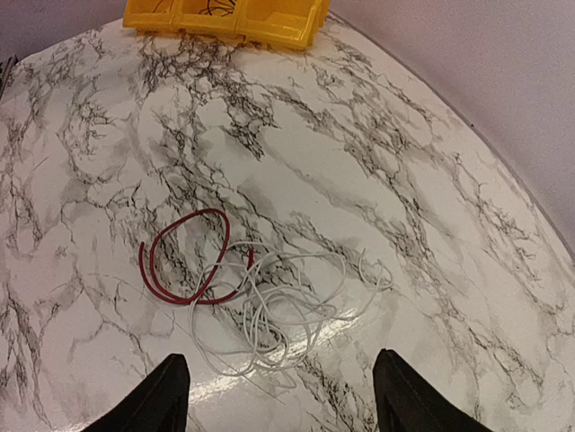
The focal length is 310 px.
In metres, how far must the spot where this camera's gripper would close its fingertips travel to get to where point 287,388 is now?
0.15

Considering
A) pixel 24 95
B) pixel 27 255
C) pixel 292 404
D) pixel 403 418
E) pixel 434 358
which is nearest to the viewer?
pixel 403 418

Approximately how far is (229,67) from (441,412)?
0.47m

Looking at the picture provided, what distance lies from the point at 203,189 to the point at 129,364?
182 millimetres

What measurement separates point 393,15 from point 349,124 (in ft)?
0.95

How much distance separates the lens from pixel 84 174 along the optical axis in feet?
1.03

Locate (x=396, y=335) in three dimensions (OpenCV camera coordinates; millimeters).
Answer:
(102, 106, 244)

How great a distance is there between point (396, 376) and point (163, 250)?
242 millimetres

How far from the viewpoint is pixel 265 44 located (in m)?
0.47

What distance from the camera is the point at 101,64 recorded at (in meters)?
0.44

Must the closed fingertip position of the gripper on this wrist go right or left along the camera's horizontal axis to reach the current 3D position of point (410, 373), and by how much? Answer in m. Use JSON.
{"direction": "right", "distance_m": 0.036}

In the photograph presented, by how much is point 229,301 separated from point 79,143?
287 mm

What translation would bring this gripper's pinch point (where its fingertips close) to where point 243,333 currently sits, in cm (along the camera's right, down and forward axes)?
(-3.1, 4.6, 14.6)

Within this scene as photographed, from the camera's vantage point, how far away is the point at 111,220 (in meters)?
0.28

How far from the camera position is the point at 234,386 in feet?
0.71

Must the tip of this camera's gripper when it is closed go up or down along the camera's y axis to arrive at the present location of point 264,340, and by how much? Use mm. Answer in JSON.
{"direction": "down", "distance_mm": 51}

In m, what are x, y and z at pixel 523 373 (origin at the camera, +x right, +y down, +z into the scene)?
(0.249, 0.163, 0.219)

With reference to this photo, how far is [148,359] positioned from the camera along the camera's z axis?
0.725 feet

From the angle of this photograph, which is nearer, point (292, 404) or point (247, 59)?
point (292, 404)

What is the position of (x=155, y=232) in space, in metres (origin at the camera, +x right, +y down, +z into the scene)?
(-0.119, 0.018, 0.281)

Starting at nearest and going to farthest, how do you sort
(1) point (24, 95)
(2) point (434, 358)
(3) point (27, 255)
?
(2) point (434, 358) < (3) point (27, 255) < (1) point (24, 95)

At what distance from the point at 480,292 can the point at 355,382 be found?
161 millimetres

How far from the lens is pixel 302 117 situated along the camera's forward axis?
1.230 feet

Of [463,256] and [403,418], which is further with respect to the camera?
[463,256]

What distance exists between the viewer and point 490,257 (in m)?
0.29

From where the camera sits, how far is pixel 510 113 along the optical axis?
1.140 ft
